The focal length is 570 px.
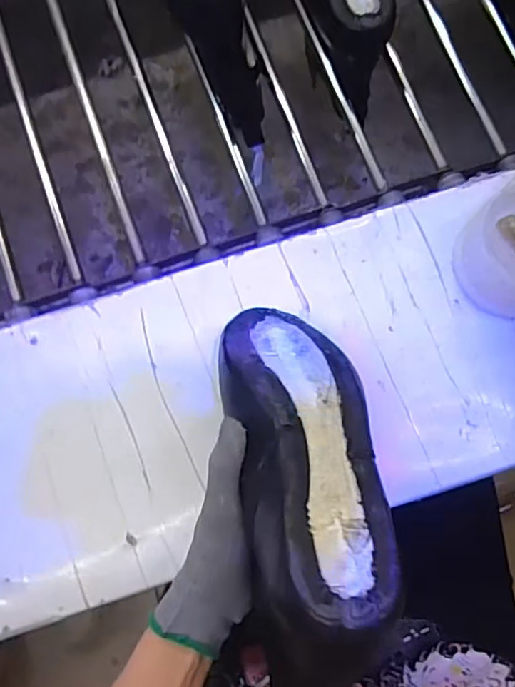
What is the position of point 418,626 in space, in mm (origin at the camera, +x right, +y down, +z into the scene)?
(114, 201, 393)

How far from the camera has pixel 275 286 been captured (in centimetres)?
47.0

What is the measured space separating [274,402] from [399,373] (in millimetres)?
145

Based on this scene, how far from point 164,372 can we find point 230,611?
0.614ft

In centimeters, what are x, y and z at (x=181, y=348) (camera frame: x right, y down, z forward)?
(-6.0, 0.4, 46.2)

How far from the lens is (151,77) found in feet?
2.417

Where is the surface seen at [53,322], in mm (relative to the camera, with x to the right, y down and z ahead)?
(-166, -17, 477)

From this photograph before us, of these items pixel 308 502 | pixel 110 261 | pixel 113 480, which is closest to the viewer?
pixel 308 502

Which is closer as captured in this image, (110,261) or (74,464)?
(74,464)

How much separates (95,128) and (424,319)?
354 mm

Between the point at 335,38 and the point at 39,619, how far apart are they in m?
0.551

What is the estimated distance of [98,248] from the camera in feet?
2.270

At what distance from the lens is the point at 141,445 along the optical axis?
1.469 ft

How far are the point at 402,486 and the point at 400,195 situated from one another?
9.85 inches

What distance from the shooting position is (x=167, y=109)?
28.81 inches

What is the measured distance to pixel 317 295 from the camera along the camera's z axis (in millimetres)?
463

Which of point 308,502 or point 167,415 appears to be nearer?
point 308,502

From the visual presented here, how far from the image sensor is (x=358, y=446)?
32.9cm

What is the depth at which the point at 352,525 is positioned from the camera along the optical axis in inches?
11.38

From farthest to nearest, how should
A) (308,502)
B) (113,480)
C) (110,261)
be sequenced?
(110,261)
(113,480)
(308,502)

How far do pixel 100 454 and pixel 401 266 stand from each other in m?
0.283

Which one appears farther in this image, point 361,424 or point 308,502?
point 361,424

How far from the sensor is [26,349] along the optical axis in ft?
1.548
